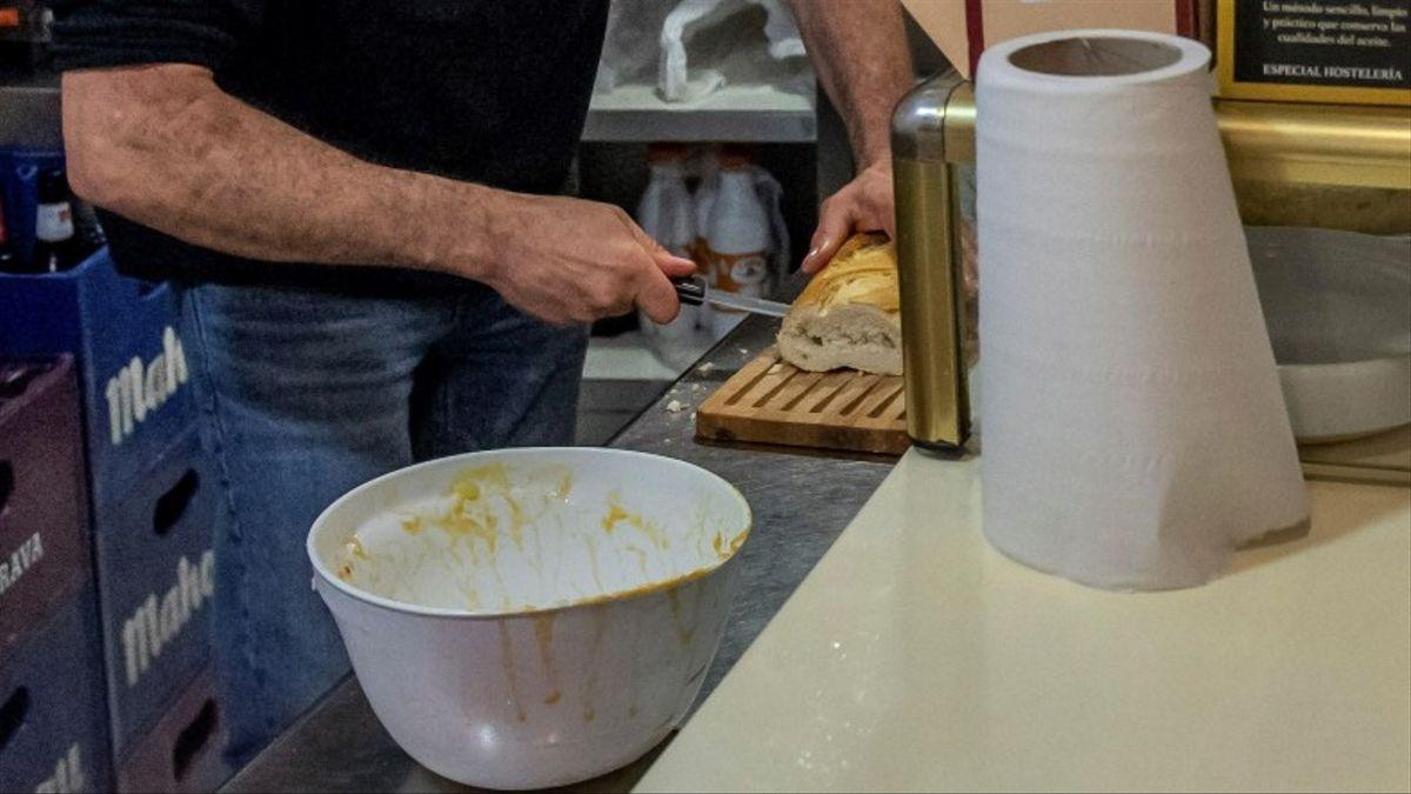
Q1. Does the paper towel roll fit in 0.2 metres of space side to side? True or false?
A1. True

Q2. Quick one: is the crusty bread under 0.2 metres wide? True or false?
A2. True

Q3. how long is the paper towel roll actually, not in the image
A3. 0.29 metres

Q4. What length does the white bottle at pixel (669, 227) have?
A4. 0.21 metres

